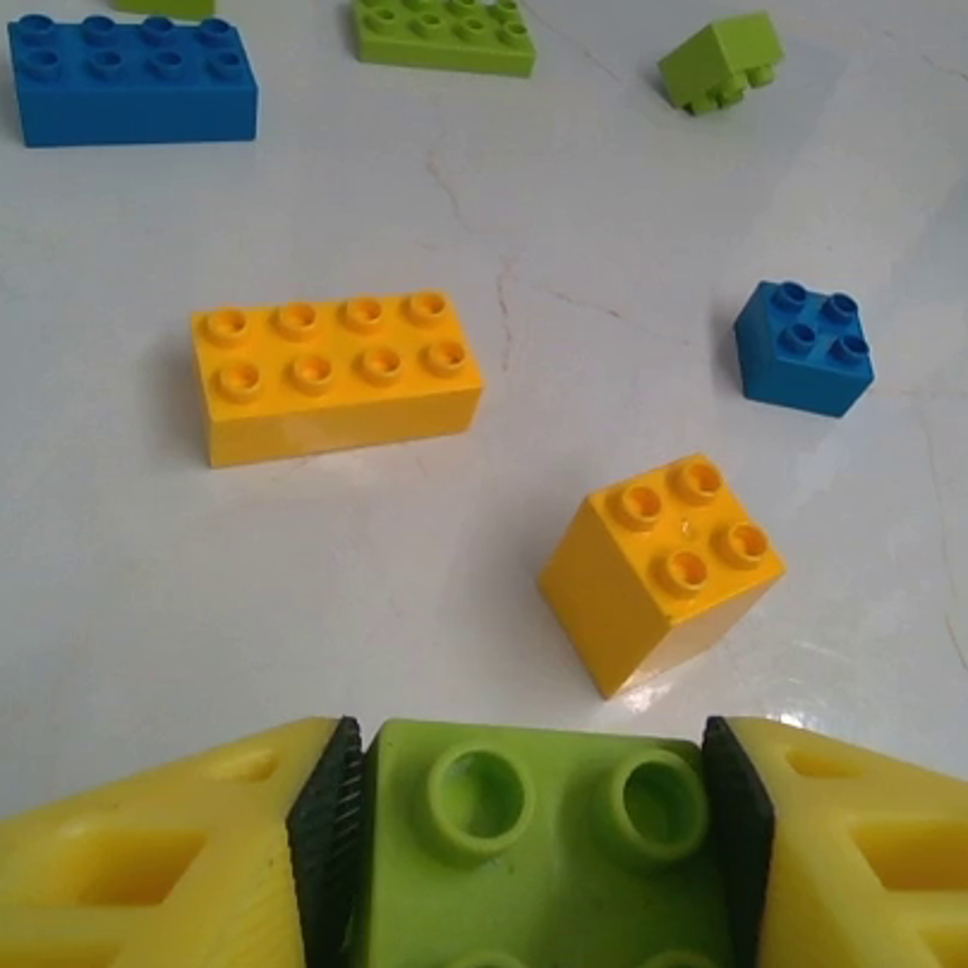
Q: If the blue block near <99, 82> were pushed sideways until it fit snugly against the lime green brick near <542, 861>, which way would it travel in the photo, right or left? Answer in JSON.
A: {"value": "right"}
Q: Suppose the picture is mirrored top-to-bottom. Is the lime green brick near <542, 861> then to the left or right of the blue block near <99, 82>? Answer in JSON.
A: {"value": "right"}
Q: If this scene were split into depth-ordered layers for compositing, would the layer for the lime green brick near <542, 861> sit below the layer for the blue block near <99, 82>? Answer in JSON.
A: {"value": "no"}
